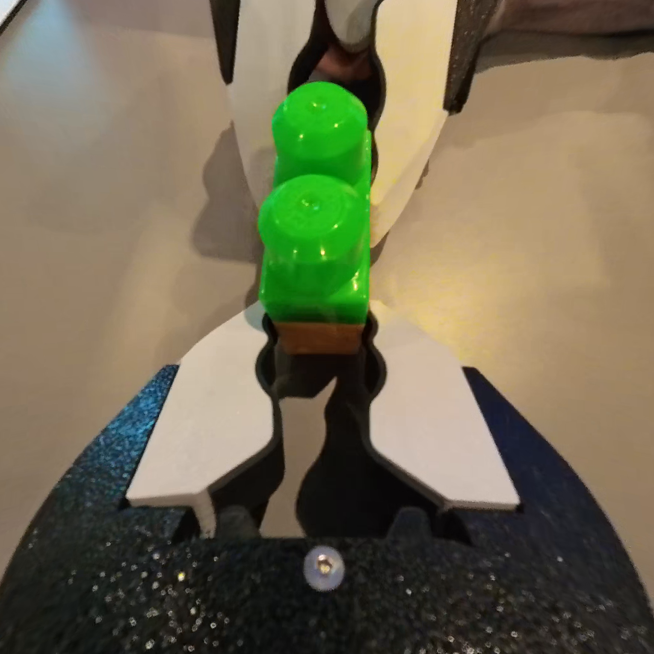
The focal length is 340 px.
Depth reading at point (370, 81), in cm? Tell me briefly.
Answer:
Seen from the camera, point (370, 81) lies at a depth of 20.0 cm.
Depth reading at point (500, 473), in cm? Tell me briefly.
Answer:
Seen from the camera, point (500, 473) lies at a depth of 6.7 cm.
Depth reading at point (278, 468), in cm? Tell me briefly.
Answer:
Seen from the camera, point (278, 468) lies at a depth of 7.6 cm.
